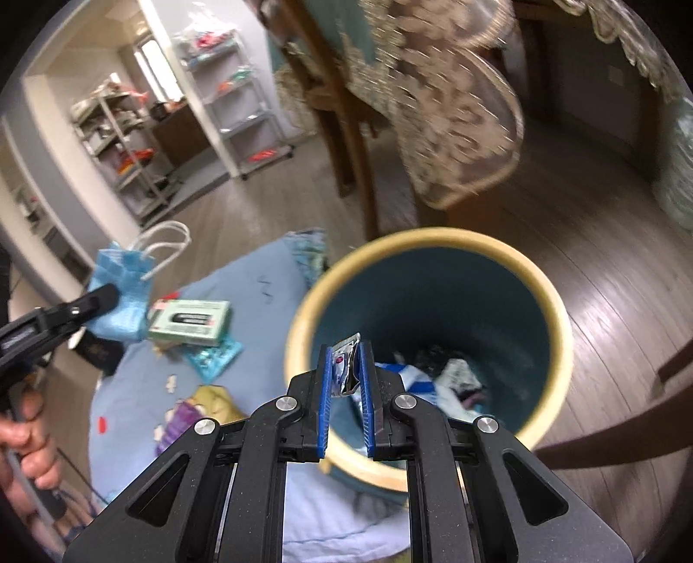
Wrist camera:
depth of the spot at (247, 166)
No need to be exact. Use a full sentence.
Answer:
The distance between the lens and the spot at (247, 166) is 141 centimeters.
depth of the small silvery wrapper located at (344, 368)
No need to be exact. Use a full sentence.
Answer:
The distance between the lens and the small silvery wrapper located at (344, 368) is 12 centimeters.
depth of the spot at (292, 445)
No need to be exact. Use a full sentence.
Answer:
The distance between the lens and the spot at (292, 445) is 7 centimeters.
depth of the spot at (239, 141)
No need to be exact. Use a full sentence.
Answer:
The distance between the lens and the spot at (239, 141) is 137 centimeters.
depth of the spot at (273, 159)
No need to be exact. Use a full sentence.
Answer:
The distance between the lens and the spot at (273, 159) is 147 centimeters.
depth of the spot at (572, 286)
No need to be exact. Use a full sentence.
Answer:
The distance between the lens and the spot at (572, 286) is 44 centimeters.
